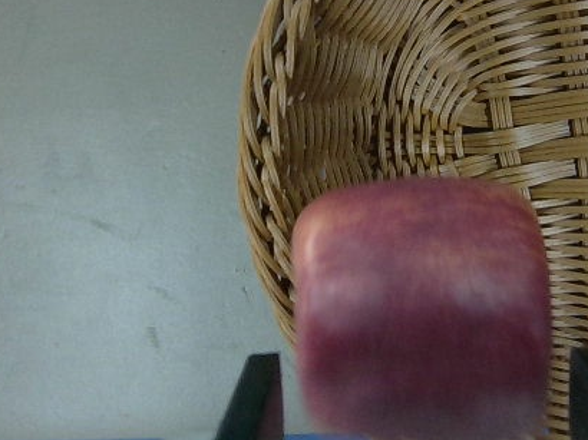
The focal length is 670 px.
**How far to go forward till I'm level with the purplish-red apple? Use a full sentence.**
For the fingertips to be even with the purplish-red apple, the arm must advance 17 millimeters.

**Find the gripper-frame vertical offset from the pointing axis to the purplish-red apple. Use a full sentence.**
Viewed through the wrist-mounted camera, the purplish-red apple is displaced vertically from the gripper's boresight by 12 millimeters up.

